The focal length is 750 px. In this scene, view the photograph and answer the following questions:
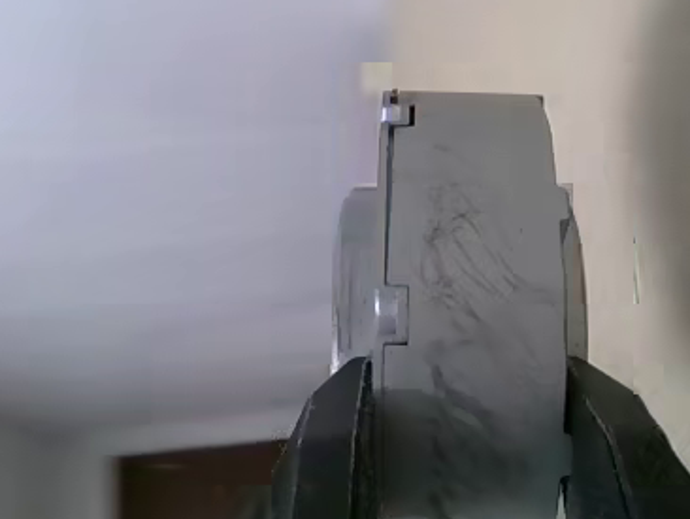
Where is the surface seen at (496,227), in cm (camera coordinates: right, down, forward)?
(1.9, -0.4, 9.2)

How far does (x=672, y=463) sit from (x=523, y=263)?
29mm

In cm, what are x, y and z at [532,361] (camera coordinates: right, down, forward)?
(2.3, 1.2, 8.8)

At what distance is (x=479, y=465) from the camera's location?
89 mm

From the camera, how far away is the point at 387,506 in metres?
0.091

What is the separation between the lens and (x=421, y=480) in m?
0.090

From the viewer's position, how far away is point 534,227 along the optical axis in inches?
3.62

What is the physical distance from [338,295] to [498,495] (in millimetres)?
35

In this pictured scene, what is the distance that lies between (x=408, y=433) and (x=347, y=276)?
2.6 centimetres

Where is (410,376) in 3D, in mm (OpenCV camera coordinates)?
(8, 14, 89)

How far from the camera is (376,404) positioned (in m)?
0.089

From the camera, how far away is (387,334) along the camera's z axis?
9.0 cm

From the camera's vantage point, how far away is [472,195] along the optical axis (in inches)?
3.71

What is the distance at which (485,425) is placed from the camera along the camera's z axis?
8.9 cm

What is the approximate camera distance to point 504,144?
0.320ft

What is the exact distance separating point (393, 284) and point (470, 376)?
0.048ft

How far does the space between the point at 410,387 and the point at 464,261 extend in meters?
0.017
